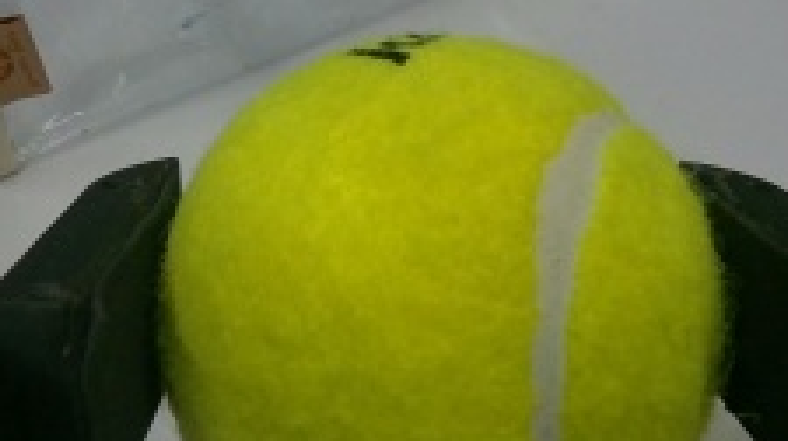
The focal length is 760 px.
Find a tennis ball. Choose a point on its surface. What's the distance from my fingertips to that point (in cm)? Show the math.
Where the fingertips would meet: pixel (422, 225), depth ≈ 11.2 cm
Tennis ball: pixel (443, 323), depth ≈ 6.7 cm
Forward = object depth − fingertip depth = 6.7 − 11.2 = -4.5 cm
Right of the fingertips ≈ -0.2 cm
Down from the fingertips ≈ 0.5 cm
Distance = √(forward² + right² + down²) = √((-4.5)² + (-0.2)² + 0.5²) = 4.5 cm
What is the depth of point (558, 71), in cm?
8.3
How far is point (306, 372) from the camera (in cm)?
6.9
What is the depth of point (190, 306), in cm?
7.8
